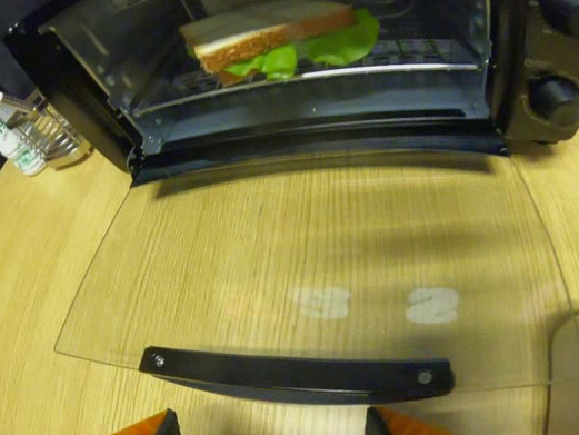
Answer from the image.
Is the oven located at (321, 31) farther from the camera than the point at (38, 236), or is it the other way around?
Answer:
The point at (38, 236)
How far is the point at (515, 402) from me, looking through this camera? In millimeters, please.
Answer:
127 mm
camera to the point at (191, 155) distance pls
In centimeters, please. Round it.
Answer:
25 cm
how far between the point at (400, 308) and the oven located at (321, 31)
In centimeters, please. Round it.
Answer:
18 cm
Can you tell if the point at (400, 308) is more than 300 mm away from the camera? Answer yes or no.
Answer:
No
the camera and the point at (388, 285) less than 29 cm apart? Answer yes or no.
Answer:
Yes
